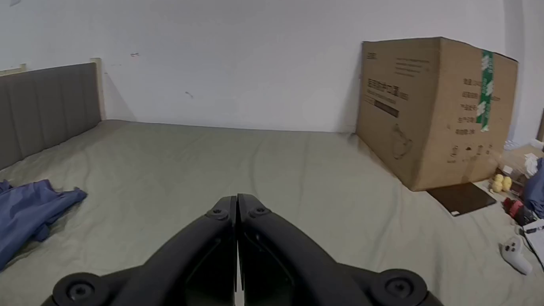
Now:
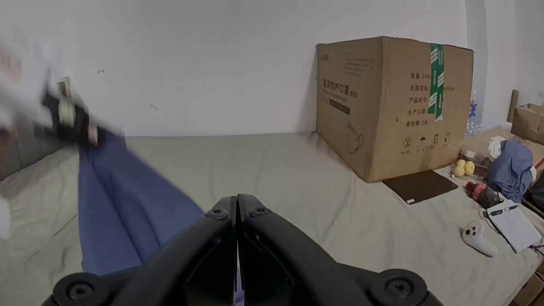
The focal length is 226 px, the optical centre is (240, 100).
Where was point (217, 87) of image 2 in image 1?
[257, 79]
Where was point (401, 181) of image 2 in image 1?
[444, 191]
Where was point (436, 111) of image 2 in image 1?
[483, 121]
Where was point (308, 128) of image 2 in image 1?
[348, 129]
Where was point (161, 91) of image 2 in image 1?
[198, 79]
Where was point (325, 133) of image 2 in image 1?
[367, 136]
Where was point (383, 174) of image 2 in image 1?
[428, 183]
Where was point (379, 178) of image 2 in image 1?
[424, 187]
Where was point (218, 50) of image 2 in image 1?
[261, 40]
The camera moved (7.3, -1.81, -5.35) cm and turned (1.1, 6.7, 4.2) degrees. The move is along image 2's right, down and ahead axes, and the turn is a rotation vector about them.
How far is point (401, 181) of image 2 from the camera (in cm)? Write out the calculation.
Same point in image 1: (444, 191)
Lens distortion: too large to triangulate
Depth ~ 63.9 cm
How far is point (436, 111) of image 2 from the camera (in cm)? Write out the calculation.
Same point in image 1: (483, 121)
Lens distortion: too large to triangulate
Depth ~ 62.2 cm
